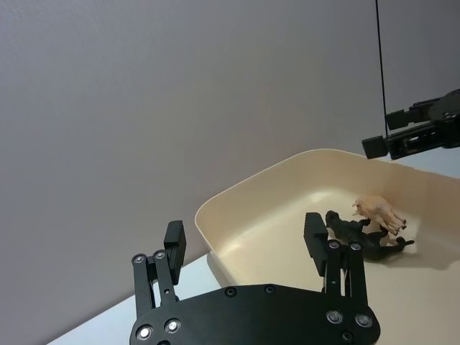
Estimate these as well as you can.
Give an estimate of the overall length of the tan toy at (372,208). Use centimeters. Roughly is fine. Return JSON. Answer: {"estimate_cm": 7}
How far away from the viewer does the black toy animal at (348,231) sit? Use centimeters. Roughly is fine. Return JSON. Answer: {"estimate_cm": 35}
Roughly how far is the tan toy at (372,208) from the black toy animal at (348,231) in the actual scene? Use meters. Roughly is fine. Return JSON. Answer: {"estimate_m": 0.04}
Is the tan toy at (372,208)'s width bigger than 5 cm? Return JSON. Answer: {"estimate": false}
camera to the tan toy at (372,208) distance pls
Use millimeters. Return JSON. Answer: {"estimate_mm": 333}
